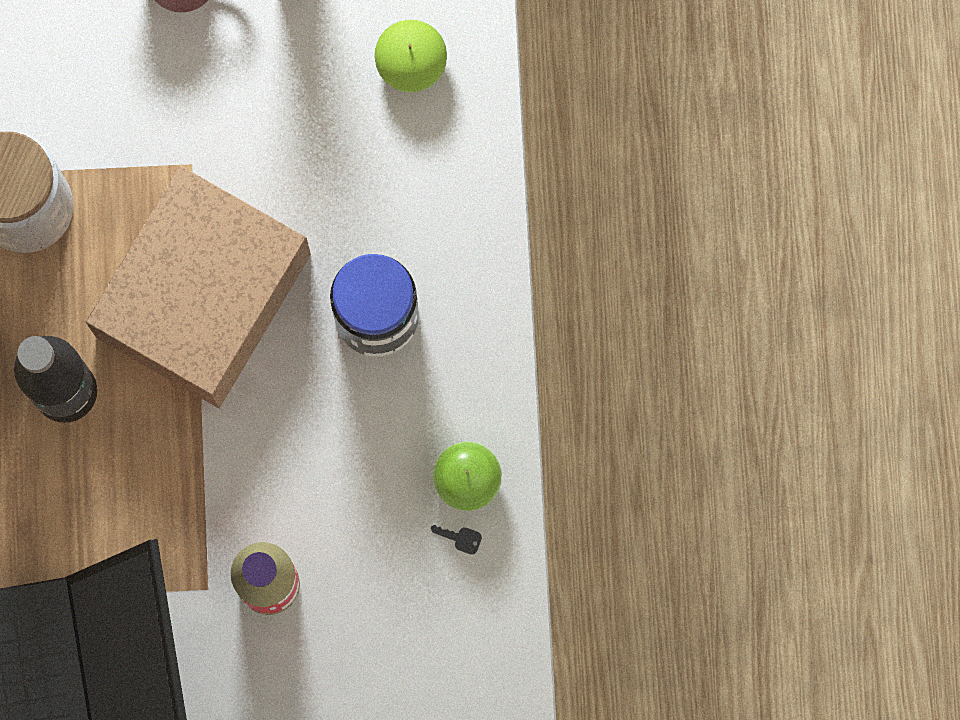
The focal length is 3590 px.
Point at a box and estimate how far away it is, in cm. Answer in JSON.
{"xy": [199, 286], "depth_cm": 327.4}
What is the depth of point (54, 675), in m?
3.299
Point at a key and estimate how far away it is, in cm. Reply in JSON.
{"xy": [461, 538], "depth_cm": 332.8}
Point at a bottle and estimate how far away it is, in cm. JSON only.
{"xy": [55, 378], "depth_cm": 317.9}
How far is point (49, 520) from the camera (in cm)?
333.3
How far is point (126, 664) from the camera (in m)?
3.205
